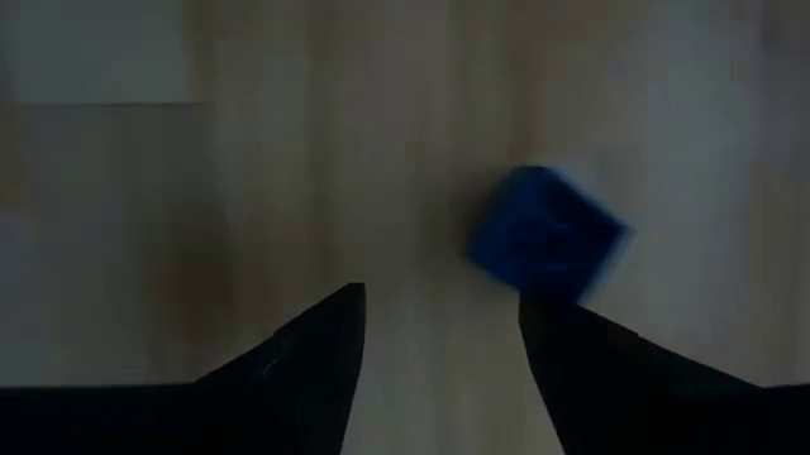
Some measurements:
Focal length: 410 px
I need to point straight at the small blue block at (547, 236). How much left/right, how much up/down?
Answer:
1.1 inches to the right, 0.6 inches up
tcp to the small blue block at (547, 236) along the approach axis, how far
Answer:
~0.3 inches
